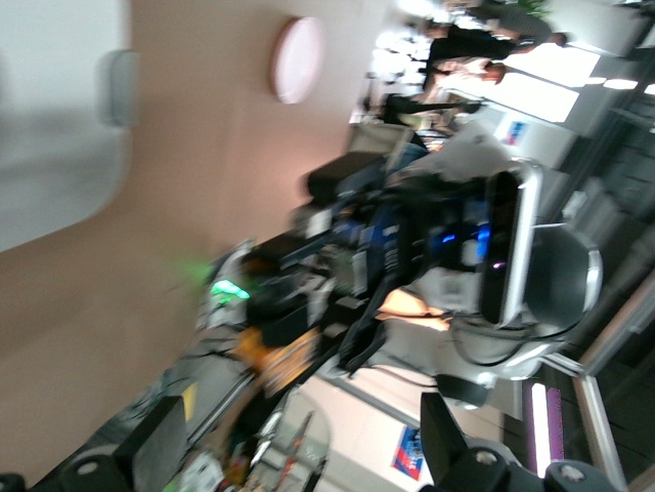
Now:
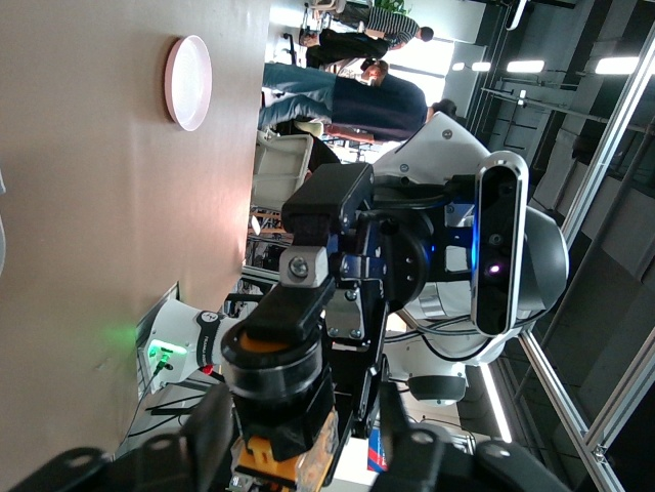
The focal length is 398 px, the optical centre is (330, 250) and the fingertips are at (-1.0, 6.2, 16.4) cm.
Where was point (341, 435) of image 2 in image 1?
[321, 355]
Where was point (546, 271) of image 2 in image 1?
[566, 290]
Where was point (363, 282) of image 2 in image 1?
[369, 252]
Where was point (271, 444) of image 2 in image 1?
[262, 332]
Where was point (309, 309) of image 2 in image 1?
[294, 250]
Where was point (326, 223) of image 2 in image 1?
[327, 192]
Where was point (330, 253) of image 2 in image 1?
[331, 217]
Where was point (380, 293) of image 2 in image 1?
[384, 265]
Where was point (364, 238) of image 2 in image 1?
[374, 214]
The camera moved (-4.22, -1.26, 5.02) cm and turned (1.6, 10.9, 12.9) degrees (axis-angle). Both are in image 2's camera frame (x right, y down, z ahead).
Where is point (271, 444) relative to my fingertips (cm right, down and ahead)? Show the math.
Match in image 1: (262, 332)
Lens distortion: small
Without the rotation = (262, 332) rotated by (-1.6, -10.9, -12.9) degrees = (203, 371)
Parallax in y = 371 - 444 = -73 px
Pixels from centre = 371 - 250 = 121 px
Depth = (focal length * move down - pixels from centre * move ahead) / parallax = (398 * (-1.26) - 121 * 5.02) / (-73) = (-501.48 - 607.42) / (-73) = -1108.9 / (-73) = 15.2 cm
Right of the camera = (x - centre x) * depth / focal length = (271 - 330) * 15.2 / 398 = -2.3 cm
Down from the camera = (y - centre y) * depth / focal length = (444 - 250) * 15.2 / 398 = 7.4 cm
From the fingertips = (right, down, depth) - fingertips = (-2.3, 7.4, 15.2) - (-1.0, 6.2, 16.4) = (-1.3, 1.2, -1.2) cm
Between the fingers? maybe
